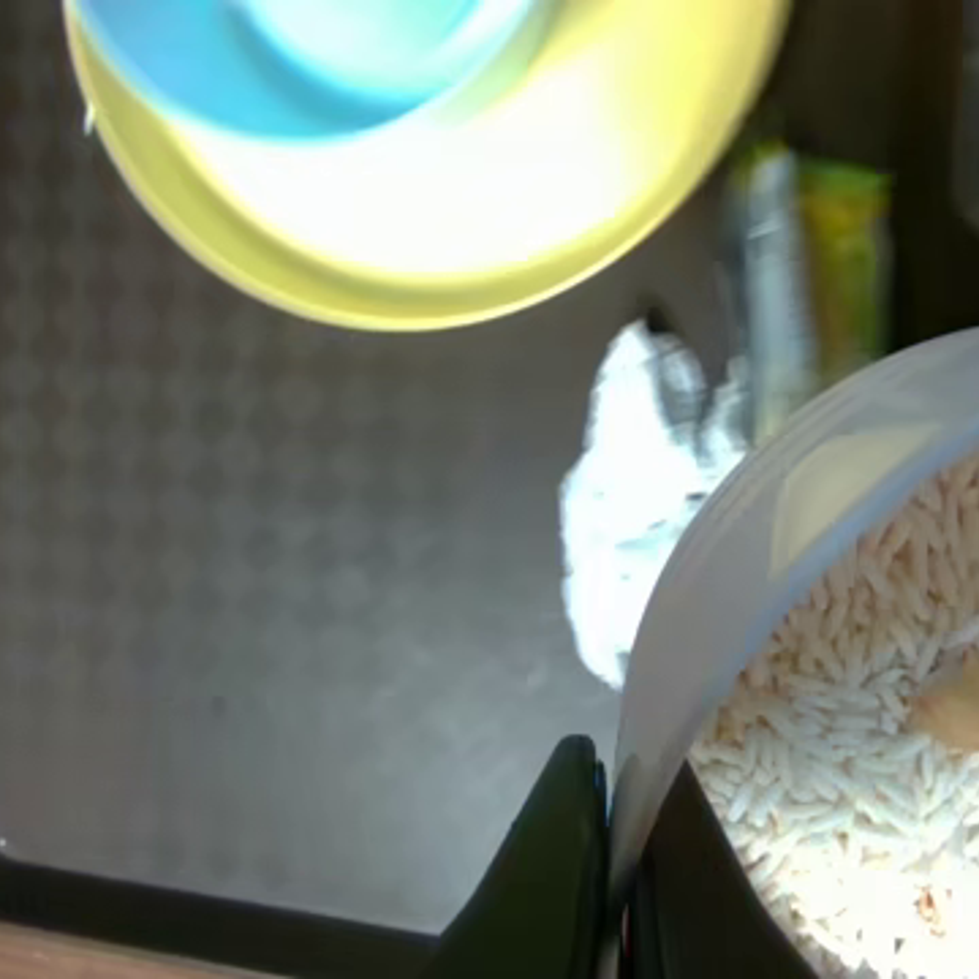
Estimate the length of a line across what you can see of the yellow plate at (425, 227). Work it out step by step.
Real size ≈ 15.6 cm
Opposite edges: (119, 168), (712, 162)
Size in the image = √((712 − 119)² + (168 − 162)²) = 593 px
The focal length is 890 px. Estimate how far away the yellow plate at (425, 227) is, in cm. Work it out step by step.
Depth = focal length × real size ÷ size in the image = 890 × 15.6 ÷ 593 = 23.4 cm
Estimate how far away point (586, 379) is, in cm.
23.6
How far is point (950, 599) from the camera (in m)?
0.132
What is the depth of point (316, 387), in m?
0.246
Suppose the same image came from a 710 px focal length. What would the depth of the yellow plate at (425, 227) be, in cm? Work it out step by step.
Depth = focal length × real size ÷ size in the image = 710 × 15.6 ÷ 593 = 18.7 cm
